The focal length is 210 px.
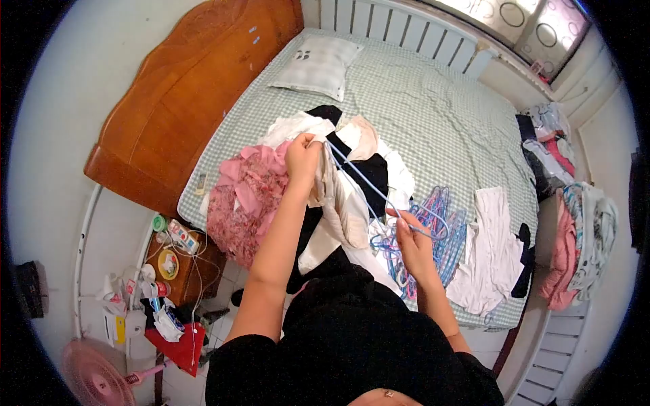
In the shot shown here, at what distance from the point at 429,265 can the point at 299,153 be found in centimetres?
30.3

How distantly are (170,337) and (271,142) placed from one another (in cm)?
114.0

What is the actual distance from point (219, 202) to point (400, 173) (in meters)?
0.861

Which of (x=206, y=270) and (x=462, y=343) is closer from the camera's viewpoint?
(x=462, y=343)

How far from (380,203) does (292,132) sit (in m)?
0.491

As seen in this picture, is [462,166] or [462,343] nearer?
[462,343]

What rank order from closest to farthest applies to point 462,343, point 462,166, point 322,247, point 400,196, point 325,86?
point 462,343, point 322,247, point 400,196, point 462,166, point 325,86

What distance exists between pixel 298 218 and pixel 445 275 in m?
0.816

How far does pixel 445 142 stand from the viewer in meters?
1.020

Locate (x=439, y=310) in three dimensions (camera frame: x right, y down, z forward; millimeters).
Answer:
(213, 206, 308)

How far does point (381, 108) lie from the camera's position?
108.5cm

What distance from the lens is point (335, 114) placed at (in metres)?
1.066

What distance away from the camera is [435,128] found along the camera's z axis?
3.448 feet

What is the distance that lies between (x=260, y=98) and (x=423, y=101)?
0.999m

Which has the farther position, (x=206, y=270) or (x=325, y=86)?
(x=325, y=86)

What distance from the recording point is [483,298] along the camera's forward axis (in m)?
0.751

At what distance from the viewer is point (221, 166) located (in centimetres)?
95.4

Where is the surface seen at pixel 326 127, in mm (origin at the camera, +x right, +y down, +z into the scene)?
(0, -322, 888)

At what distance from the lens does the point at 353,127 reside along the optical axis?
0.942 metres

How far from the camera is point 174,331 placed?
716mm

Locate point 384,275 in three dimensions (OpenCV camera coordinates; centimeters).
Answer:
(24.0, 31.0, 79.9)

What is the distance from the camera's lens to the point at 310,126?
88.1 centimetres

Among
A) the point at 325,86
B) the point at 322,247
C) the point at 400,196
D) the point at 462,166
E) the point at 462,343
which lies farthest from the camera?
the point at 325,86
